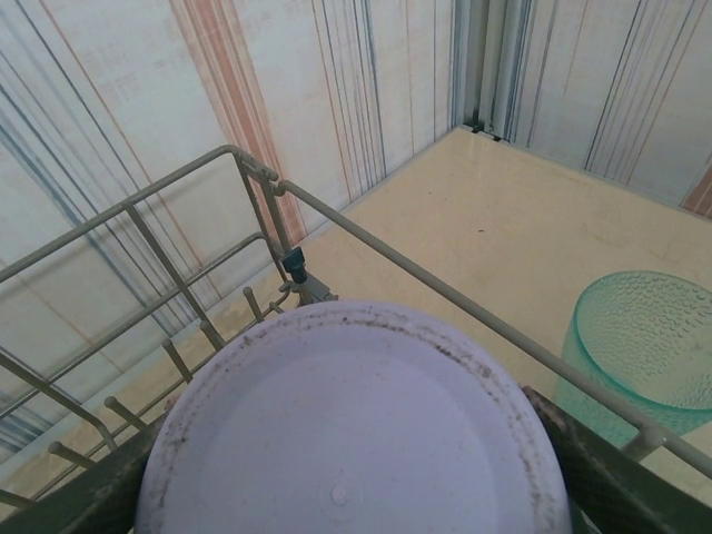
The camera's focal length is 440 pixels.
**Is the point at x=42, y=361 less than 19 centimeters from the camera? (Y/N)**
N

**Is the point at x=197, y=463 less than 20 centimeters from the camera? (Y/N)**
Y

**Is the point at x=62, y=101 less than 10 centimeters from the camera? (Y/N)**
N

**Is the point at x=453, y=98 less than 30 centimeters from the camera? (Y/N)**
N

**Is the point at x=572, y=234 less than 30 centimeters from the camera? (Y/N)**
N

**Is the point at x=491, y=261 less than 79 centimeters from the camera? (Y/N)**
Y

